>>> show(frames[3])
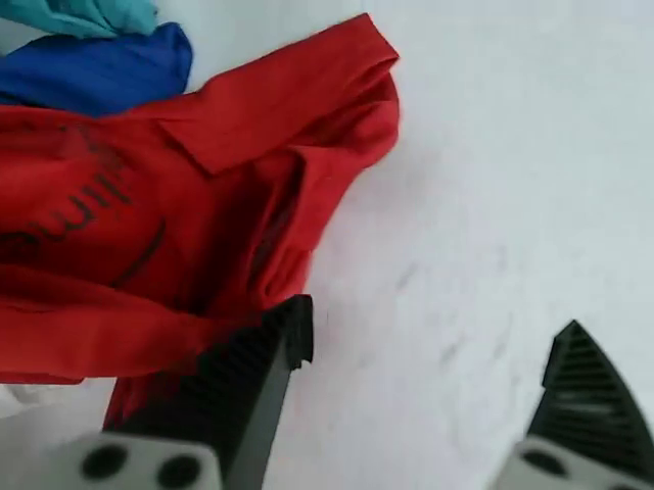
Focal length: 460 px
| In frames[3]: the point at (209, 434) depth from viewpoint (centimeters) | 8 |
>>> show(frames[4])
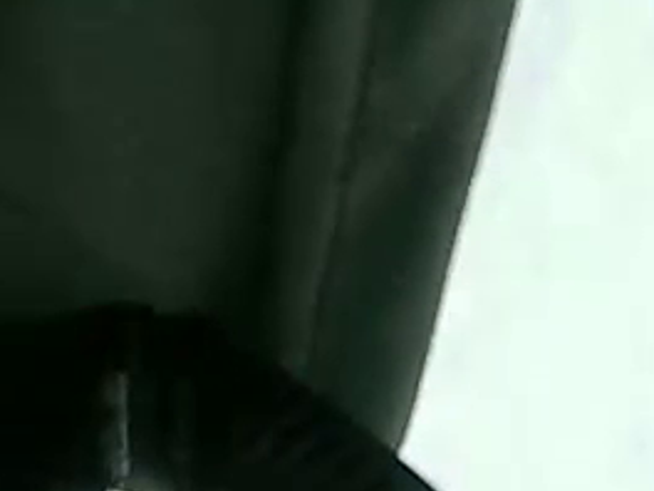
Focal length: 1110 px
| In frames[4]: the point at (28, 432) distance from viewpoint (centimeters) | 11 |
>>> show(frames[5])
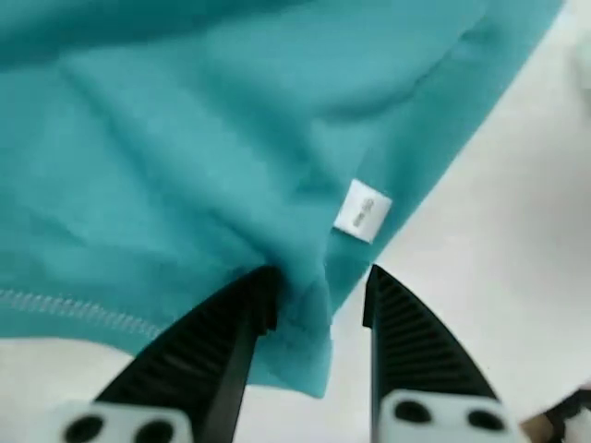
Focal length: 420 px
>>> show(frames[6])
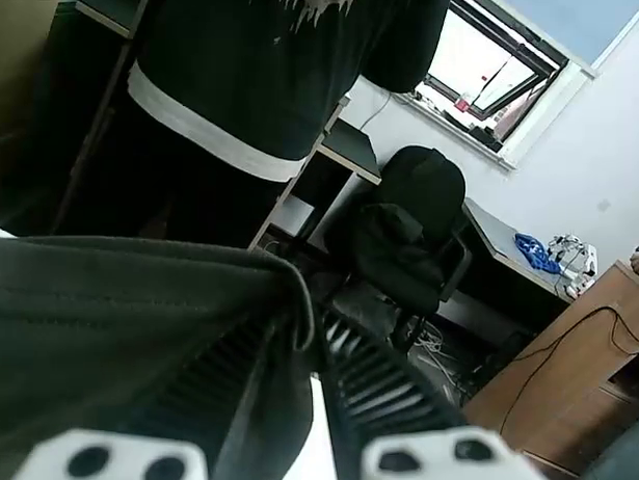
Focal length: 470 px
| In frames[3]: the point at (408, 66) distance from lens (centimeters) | 23 |
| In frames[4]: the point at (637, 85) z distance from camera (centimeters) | 12 |
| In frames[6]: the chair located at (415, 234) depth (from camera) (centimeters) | 193 |
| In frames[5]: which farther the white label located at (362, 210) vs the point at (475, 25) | white label located at (362, 210) |
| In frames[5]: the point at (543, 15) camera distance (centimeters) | 11 |
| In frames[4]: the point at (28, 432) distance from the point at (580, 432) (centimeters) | 7 |
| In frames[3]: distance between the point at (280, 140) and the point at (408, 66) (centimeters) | 8 |
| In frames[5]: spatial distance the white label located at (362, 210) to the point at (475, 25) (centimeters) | 6 |
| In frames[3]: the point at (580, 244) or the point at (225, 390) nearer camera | point at (225, 390) |
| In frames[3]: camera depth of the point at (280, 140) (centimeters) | 21 |
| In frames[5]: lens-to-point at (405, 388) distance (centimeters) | 8 |
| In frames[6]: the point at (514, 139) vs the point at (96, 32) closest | point at (96, 32) |
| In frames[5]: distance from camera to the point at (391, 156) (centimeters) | 12 |
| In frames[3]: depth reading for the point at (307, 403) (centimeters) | 22 |
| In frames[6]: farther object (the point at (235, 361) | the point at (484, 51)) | point at (484, 51) |
